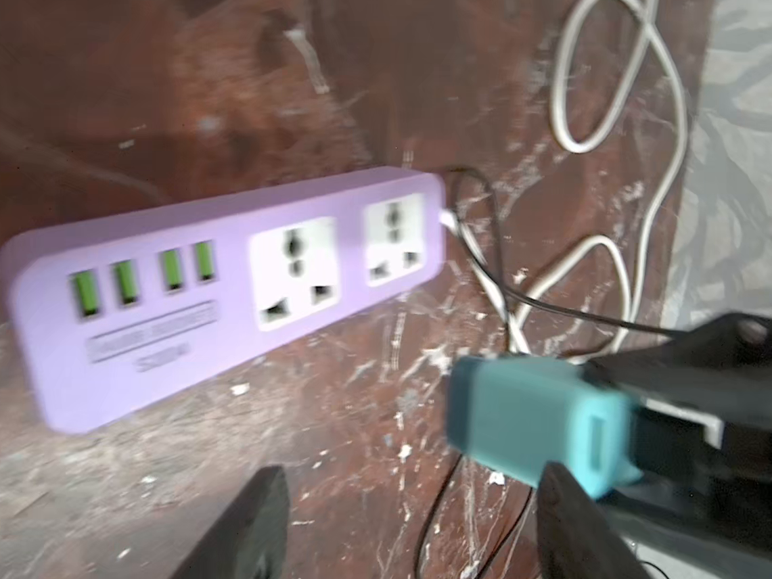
what in-plane offset gets the end effector aligned with the power strip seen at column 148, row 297 in the wrist cam view
(in cm)
left: 7.7 centimetres / up: 1.1 centimetres

Forward distance along the gripper's axis, fingertips to the power strip in cm?
approx. 4.8 centimetres

Distance between end-effector fingertips and the teal adapter in cm?
approx. 3.9 centimetres

